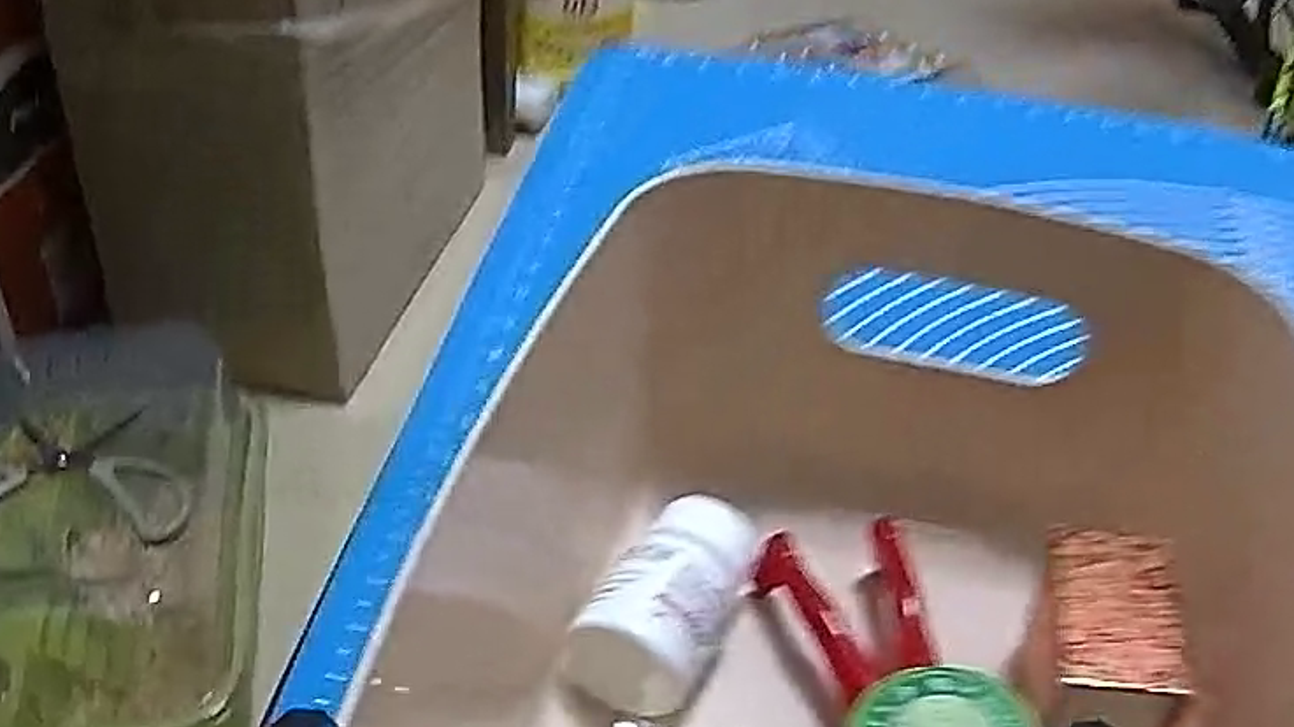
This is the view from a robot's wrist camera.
Hey, how would you shift the copper-coloured rectangular box located at (1119, 610) so it ends up where the white pill bottle located at (666, 604) is? Use the camera's left/right, up/down and forward/back.
1: left by 121 mm / up by 1 mm / forward by 18 mm 2: right by 121 mm / up by 1 mm / forward by 18 mm
1
Is the white pill bottle narrow enough for the fingers, given they open to 70 mm?
1: No 2: Yes
2
